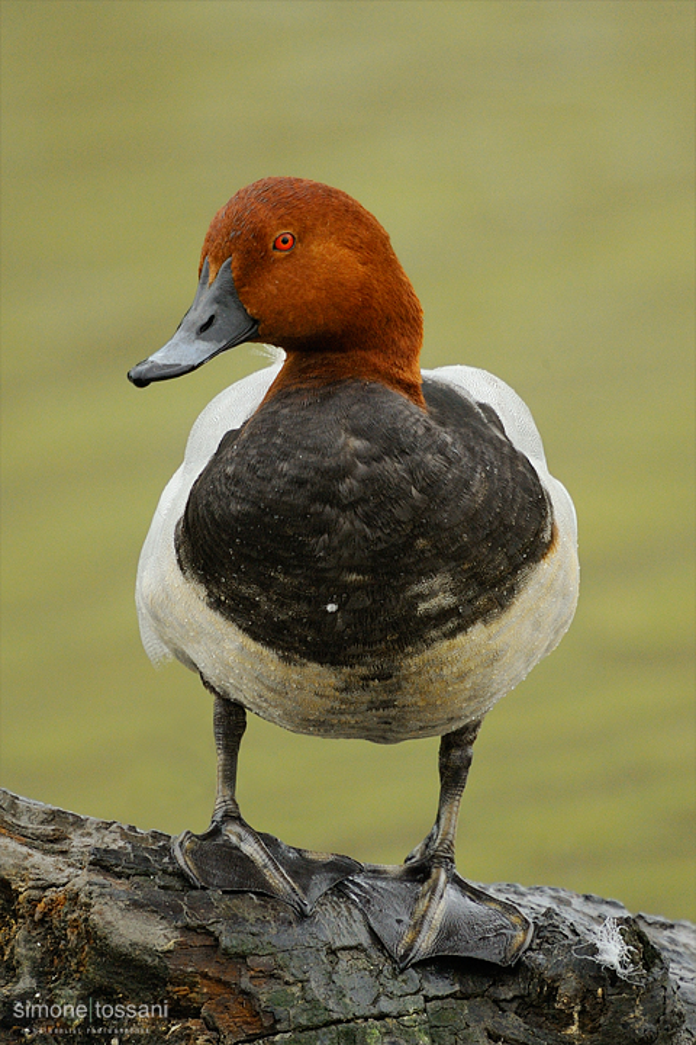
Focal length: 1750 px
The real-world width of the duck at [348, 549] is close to 15 cm.
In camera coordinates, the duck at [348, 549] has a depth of 59 cm.
